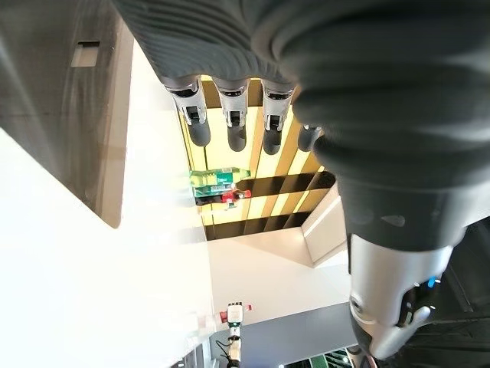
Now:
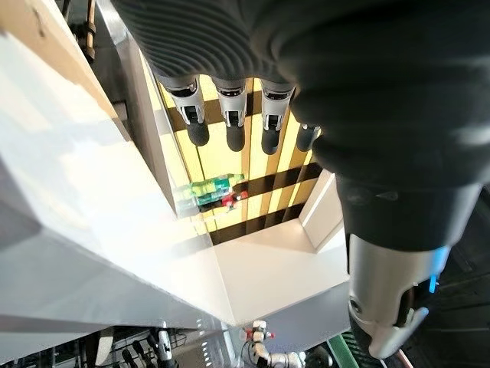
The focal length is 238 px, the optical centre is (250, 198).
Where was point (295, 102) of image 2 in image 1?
on the gripper
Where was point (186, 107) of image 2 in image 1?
on the gripper
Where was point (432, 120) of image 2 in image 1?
on the gripper
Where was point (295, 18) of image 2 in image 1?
on the gripper
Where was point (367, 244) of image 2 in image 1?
on the gripper
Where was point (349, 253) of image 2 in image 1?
on the gripper
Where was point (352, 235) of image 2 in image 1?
on the gripper
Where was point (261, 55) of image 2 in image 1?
on the gripper
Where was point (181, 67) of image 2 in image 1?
on the gripper
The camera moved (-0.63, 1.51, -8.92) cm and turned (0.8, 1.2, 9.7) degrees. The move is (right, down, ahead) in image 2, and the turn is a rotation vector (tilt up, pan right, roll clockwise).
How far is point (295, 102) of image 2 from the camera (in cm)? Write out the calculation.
Match in image 1: it moves with the camera, so can't triangulate
Depth ≈ 6.9 cm
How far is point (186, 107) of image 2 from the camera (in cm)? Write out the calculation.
Match in image 1: it moves with the camera, so can't triangulate
Depth ≈ 14.5 cm
